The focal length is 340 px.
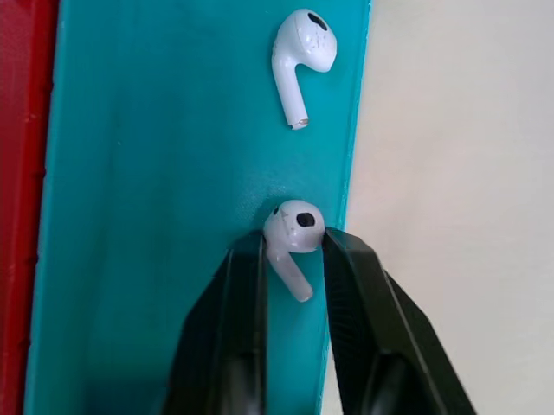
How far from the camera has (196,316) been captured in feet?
0.21

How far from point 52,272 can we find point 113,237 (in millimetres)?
27

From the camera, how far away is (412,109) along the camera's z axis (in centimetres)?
11.8

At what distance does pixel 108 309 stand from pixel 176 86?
0.216 ft

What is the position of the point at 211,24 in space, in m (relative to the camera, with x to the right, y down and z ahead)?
(-0.018, -0.053, 0.099)

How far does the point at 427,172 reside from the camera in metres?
0.12

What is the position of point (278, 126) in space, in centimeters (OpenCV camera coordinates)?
(0.1, -2.5, 10.6)

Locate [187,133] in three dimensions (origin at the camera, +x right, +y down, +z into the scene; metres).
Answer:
(-0.025, -0.021, 0.099)

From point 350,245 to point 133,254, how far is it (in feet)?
0.20

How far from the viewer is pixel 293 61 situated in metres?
0.10

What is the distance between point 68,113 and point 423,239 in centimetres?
11.6

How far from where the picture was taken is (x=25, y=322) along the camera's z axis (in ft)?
0.22

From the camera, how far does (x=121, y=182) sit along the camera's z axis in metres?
0.10

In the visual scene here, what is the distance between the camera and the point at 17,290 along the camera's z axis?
66mm

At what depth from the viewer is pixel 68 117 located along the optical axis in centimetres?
7.1

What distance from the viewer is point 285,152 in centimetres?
10.7

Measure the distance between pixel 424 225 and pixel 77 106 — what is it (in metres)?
0.11

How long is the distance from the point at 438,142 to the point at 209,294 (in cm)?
9.9
